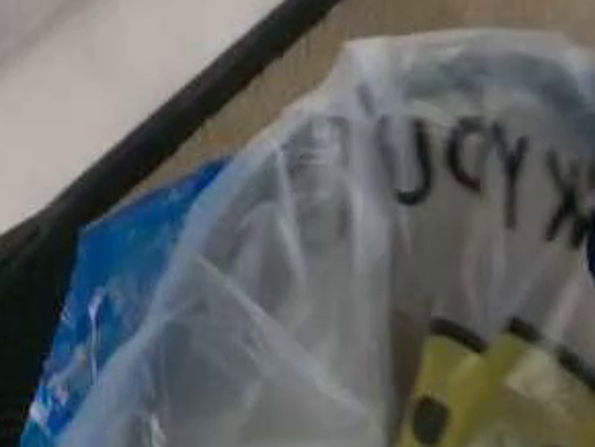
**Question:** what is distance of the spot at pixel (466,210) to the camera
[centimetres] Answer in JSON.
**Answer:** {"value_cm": 22.2}

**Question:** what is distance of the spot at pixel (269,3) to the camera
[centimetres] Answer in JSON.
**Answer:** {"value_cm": 59.0}

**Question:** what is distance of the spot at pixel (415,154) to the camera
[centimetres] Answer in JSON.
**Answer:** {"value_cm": 21.7}

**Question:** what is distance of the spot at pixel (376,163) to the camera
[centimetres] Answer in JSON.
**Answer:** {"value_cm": 21.5}

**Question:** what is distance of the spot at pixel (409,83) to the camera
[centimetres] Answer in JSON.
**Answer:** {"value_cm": 21.4}

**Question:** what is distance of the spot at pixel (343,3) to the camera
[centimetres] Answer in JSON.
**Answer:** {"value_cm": 67.2}

